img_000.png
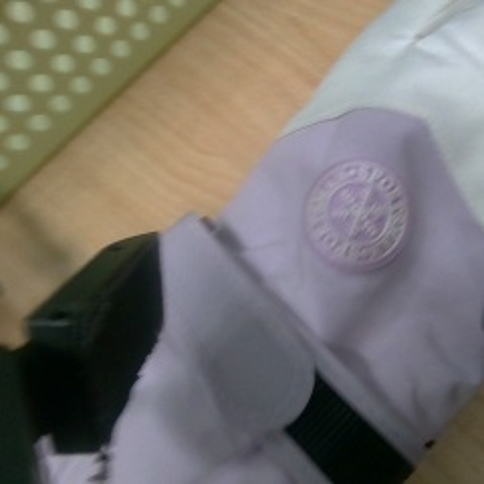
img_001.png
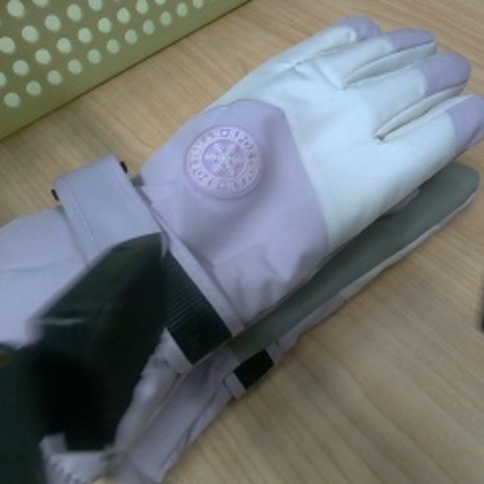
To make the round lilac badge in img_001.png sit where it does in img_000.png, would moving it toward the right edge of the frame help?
yes
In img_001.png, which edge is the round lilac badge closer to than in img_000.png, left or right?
left
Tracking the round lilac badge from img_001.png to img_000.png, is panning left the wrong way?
yes
